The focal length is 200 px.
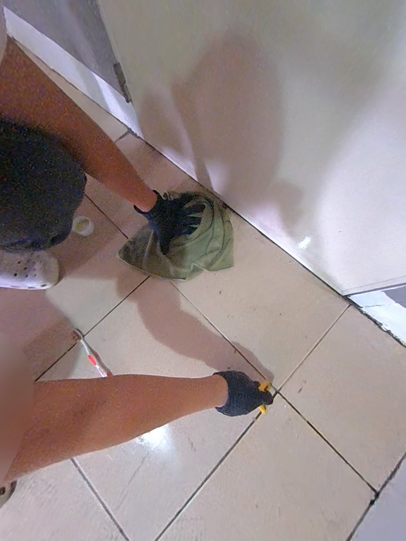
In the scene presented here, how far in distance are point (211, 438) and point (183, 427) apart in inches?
2.49

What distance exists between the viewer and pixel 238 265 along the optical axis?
20.50 inches

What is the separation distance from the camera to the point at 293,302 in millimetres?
487

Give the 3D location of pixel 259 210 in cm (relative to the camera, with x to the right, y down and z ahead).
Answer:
(13.4, -14.4, 47.8)

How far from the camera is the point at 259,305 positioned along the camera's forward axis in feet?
1.61

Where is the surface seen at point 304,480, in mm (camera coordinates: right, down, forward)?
(204, 422, 402)

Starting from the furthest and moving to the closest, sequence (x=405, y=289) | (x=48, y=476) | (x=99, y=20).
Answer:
(x=48, y=476) → (x=99, y=20) → (x=405, y=289)

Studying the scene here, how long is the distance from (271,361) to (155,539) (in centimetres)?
39.7

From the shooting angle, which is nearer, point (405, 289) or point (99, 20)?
point (405, 289)

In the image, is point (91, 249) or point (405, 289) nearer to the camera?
point (405, 289)

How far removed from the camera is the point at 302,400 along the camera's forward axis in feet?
1.44

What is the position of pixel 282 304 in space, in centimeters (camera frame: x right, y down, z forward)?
(19.3, 8.2, 48.8)

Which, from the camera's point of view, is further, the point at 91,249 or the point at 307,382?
the point at 91,249

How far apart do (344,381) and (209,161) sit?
0.59m

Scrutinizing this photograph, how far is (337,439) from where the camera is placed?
0.42m

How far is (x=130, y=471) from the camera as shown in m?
0.41

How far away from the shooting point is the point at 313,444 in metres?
0.42

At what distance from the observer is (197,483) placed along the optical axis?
0.40 m

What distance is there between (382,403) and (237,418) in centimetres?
32.0

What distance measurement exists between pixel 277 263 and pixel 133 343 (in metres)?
0.41

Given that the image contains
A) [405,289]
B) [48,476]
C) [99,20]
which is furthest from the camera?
[48,476]

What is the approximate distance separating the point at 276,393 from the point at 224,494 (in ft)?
0.70

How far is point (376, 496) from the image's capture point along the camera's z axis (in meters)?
0.39
